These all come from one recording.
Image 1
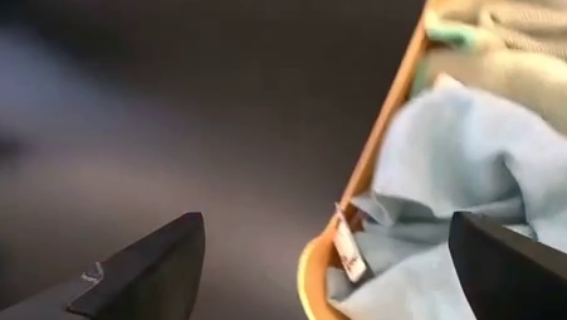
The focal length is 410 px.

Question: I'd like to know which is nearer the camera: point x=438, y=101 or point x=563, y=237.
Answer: Point x=563, y=237 is nearer.

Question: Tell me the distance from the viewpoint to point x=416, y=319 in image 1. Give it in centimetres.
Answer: Around 22.3 cm.

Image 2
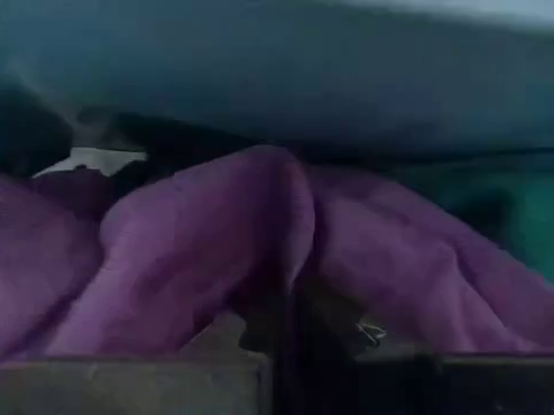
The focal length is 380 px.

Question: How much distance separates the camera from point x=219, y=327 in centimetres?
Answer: Roughly 6.5 cm from the viewpoint.

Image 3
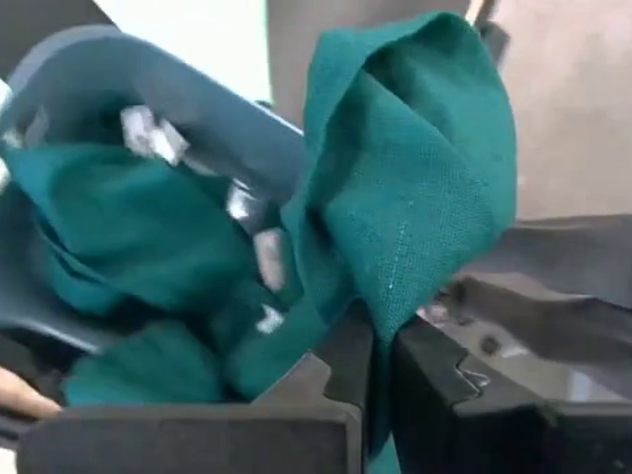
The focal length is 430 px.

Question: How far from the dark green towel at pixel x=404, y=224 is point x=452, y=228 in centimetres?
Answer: Straight line: 1.1 cm.

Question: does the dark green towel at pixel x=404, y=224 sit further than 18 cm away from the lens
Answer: no

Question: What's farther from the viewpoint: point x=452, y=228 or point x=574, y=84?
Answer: My answer is point x=574, y=84.

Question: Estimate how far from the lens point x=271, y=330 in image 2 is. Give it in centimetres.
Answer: It's roughly 6.6 cm from the lens.

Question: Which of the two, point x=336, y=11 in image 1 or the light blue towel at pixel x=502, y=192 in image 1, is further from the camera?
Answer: It's point x=336, y=11 in image 1.

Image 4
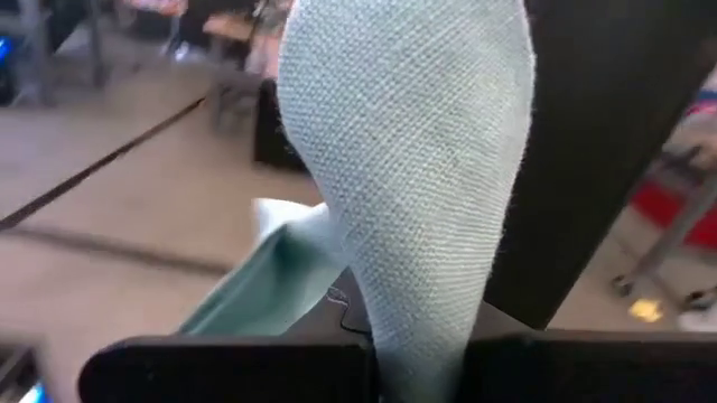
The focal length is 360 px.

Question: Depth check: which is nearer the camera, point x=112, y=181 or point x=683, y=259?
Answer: Point x=112, y=181 is closest.

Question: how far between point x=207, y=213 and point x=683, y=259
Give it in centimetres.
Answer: That's roughly 323.3 cm.

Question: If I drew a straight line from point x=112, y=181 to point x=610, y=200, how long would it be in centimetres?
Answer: My estimate is 236.3 cm.

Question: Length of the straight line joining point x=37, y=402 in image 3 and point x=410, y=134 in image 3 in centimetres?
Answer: About 34.9 cm, straight-line.

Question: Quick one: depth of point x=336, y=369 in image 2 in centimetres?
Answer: 6.3 cm.

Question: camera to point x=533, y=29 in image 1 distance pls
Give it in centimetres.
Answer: The depth is 24.4 cm.

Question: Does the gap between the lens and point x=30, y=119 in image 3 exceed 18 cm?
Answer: yes

